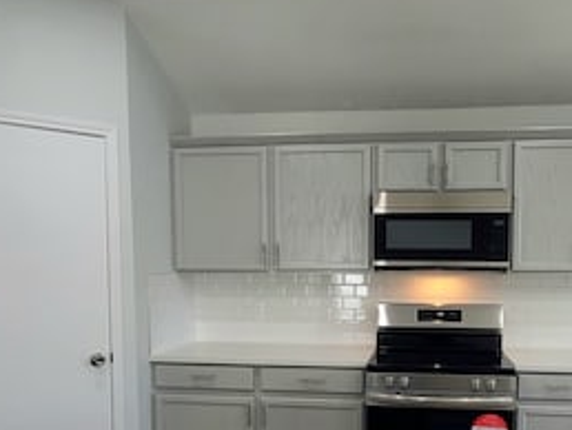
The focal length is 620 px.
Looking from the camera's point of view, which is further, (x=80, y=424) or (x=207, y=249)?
(x=207, y=249)

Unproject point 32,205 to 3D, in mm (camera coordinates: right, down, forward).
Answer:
(-1095, -8, 2923)

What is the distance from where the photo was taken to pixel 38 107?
2984 millimetres

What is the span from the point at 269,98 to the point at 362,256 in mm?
1088

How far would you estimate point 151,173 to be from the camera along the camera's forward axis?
11.3 feet

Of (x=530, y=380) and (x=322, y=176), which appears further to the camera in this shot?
(x=322, y=176)

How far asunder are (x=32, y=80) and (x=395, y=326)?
2153mm

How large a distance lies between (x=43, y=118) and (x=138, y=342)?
1.12m

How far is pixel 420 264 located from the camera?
10.6 ft

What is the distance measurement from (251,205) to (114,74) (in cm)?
94

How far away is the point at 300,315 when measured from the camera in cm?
376

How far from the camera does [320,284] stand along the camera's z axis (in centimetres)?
373

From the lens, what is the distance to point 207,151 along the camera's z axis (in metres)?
3.67

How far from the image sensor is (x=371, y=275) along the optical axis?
365 cm

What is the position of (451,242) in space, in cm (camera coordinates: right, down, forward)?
(89, 16, 321)

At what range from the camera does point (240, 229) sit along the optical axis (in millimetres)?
3589

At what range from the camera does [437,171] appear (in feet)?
11.0

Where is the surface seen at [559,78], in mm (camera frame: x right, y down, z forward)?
(1484, -709, 3324)

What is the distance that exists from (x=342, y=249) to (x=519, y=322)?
3.71ft

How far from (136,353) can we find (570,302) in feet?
7.97
